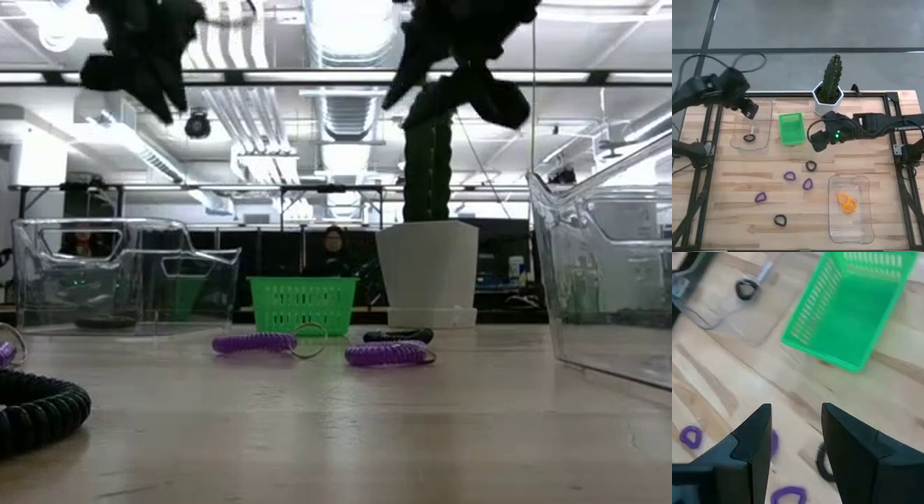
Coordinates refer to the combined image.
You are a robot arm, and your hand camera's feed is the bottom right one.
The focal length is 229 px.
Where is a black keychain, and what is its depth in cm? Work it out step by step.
Pixel: (745, 288)
Edges: (738, 296), (753, 281)
Span in the image = sqrt((753 - 738)^2 + (296 - 281)^2) = 21 px
Physical span: about 4.0 cm
Depth = focal length * physical span / span in the image = 229 * 4.0 / 21 = 43.6 cm
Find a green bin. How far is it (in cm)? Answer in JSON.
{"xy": [850, 308], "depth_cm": 32.4}
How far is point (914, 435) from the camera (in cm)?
25.6
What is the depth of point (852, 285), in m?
0.33
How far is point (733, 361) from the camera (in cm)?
41.4
